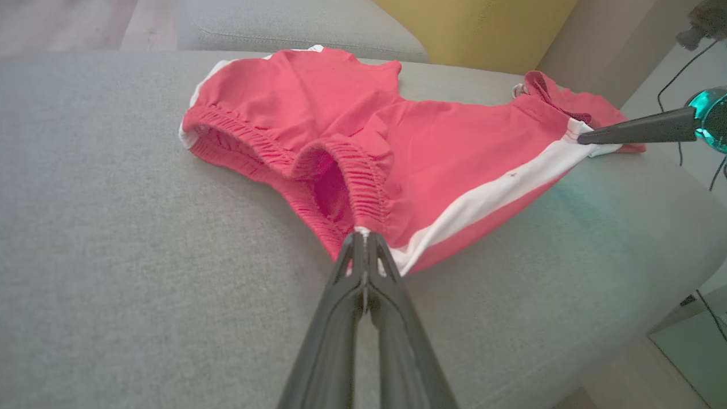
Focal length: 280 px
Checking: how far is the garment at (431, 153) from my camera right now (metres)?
0.257 metres
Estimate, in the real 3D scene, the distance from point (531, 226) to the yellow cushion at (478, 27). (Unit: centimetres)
60.5 centimetres
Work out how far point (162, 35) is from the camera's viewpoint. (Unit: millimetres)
1213 millimetres
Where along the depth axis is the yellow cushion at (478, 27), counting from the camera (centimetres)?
66.0 centimetres
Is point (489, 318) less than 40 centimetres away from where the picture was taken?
yes
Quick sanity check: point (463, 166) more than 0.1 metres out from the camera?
yes
